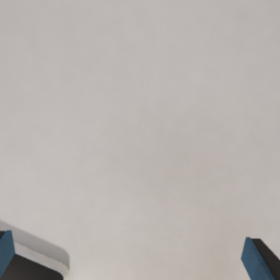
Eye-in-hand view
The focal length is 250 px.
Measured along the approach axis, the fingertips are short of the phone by 1.8 inches.
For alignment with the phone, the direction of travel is left.
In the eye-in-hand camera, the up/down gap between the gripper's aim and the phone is 2.4 inches down.
